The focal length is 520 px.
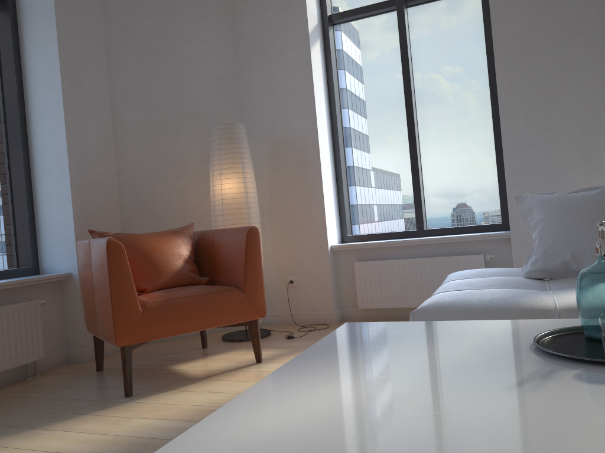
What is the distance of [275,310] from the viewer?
4.19 metres

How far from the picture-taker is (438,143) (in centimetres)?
414

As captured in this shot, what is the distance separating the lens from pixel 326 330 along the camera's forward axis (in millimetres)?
3791

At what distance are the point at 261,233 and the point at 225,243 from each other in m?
0.72

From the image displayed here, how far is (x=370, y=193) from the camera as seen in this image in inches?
171

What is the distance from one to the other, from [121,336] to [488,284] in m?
1.74

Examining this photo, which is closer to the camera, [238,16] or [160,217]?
[160,217]

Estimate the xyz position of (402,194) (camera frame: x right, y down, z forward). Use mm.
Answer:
(808, -261, 4252)

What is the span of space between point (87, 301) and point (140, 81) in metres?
1.82

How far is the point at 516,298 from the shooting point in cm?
192

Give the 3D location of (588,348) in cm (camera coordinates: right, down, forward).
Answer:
(60, 26, 110)

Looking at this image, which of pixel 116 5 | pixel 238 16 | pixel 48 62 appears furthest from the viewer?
pixel 238 16

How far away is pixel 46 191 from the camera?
3530 mm

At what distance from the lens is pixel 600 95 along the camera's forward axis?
330cm

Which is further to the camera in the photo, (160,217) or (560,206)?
(160,217)

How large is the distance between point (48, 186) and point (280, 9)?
2.18 meters

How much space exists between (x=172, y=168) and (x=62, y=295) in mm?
1207

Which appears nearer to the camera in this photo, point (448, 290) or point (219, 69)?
point (448, 290)

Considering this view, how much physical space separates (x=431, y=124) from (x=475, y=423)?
3639mm

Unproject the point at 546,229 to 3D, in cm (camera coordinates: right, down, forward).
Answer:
(112, 1, 242)

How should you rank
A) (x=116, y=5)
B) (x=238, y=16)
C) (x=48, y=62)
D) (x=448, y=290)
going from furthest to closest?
(x=238, y=16)
(x=116, y=5)
(x=48, y=62)
(x=448, y=290)

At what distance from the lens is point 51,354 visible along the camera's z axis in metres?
3.36

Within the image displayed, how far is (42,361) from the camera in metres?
3.29
